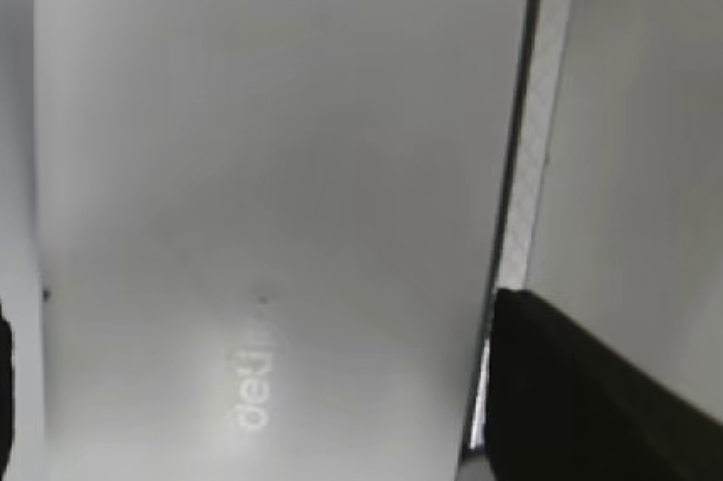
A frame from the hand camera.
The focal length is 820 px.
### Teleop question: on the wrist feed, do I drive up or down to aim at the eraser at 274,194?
Up.

